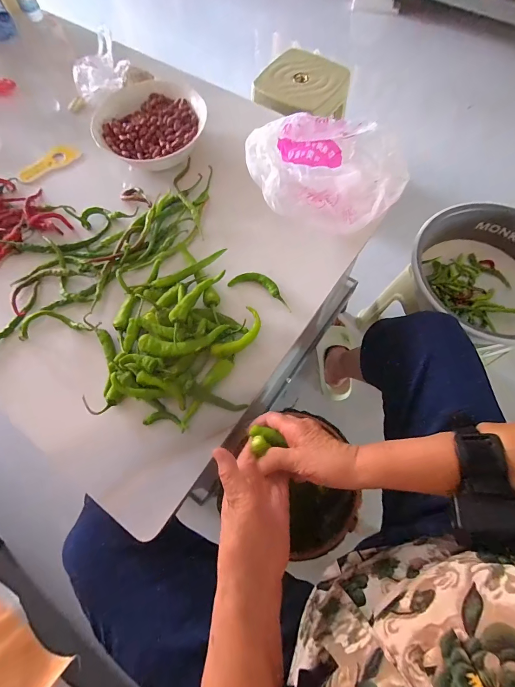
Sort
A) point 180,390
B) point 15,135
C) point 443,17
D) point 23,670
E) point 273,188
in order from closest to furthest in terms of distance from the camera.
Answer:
point 180,390, point 273,188, point 23,670, point 15,135, point 443,17

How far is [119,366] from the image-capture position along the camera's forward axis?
416mm

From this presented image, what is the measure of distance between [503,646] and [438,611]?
0.051 meters

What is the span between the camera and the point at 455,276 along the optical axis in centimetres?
74.8

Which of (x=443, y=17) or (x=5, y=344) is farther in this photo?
(x=443, y=17)

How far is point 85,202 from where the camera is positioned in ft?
2.133

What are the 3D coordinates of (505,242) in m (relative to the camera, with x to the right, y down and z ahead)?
(0.545, -0.221, 0.713)

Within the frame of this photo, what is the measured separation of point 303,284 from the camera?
0.523m

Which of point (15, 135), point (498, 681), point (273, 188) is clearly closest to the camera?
point (498, 681)

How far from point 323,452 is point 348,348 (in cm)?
64.3

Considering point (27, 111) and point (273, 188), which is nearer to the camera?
point (273, 188)

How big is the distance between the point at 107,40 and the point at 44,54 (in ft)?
1.001

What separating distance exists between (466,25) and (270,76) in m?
1.337

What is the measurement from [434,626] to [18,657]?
671 millimetres

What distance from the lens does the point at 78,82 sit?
634 mm

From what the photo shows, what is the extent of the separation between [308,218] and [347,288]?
0.417m

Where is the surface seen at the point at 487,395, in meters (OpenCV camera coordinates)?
(0.330, 0.075, 0.464)

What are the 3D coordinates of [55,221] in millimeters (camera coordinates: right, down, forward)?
(-340, -204, 544)

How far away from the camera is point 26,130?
85.1 centimetres

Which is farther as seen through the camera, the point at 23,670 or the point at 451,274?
the point at 451,274

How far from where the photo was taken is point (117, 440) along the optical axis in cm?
41.2

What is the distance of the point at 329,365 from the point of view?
3.049 ft

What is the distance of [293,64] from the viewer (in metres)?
1.021
